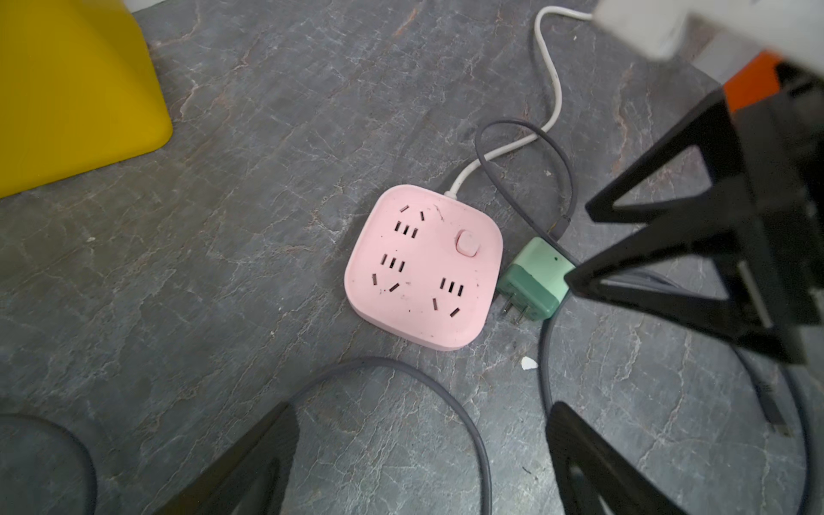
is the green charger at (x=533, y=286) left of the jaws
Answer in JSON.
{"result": false}

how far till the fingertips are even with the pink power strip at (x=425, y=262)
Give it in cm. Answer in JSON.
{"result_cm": 10.8}

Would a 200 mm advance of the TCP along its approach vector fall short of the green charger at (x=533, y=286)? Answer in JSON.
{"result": false}

